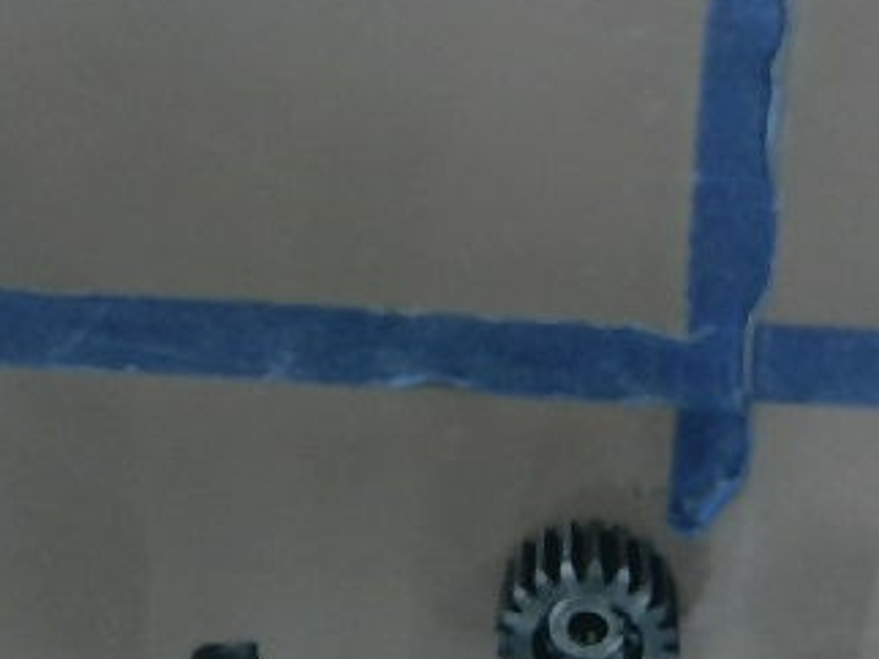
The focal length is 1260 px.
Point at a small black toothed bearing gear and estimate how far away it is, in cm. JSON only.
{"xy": [586, 603], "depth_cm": 15.1}
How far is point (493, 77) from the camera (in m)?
0.143
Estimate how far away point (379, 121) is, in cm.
14.5
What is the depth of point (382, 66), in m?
0.144
